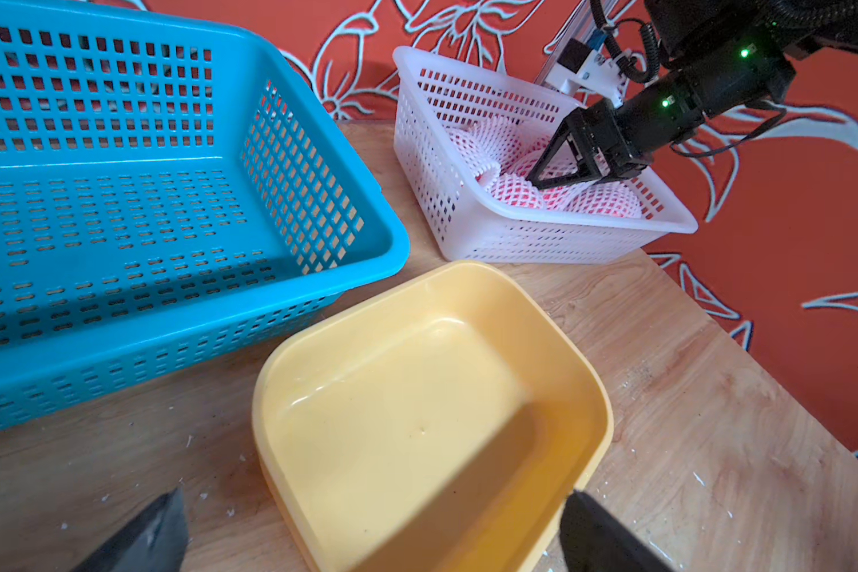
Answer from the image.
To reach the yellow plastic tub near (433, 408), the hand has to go right.
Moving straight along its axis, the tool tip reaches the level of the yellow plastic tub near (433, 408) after 7 inches.
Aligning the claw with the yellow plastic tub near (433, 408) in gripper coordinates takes 2 inches to the right and 5 inches down.
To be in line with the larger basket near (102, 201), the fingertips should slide 8 inches to the left.
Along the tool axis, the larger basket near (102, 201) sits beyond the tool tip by 9 inches.
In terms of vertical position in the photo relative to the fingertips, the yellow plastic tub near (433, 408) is further up.
